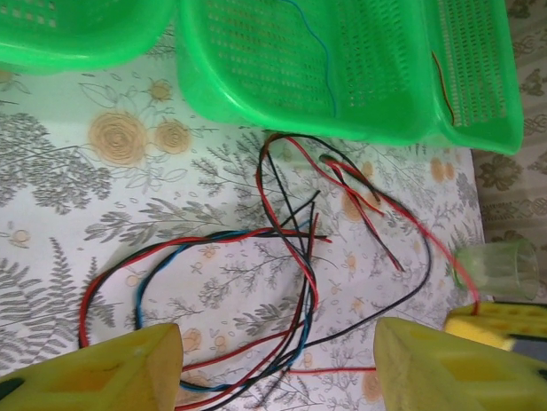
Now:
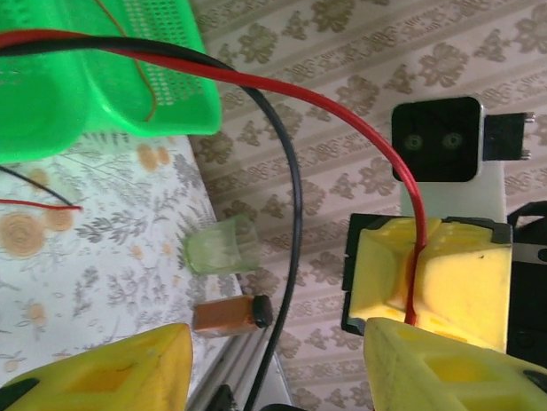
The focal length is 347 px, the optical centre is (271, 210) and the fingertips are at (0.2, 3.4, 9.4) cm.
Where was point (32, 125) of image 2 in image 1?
[392, 125]
